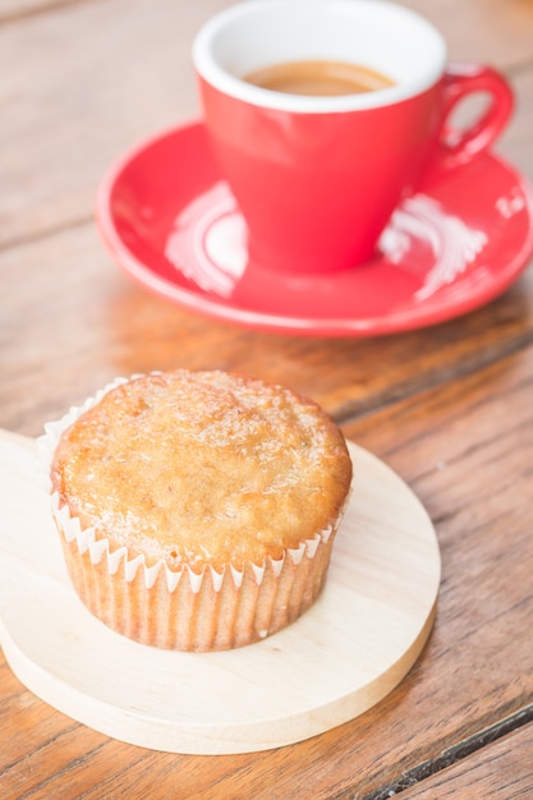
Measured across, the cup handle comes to 19 mm.
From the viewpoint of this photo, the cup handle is 510 mm away.
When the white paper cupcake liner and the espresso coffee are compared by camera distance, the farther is the espresso coffee.
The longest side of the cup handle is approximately 36 mm.
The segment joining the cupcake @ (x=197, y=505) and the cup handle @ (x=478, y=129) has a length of 188 mm.
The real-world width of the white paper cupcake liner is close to 60 mm.
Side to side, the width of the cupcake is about 65 mm.
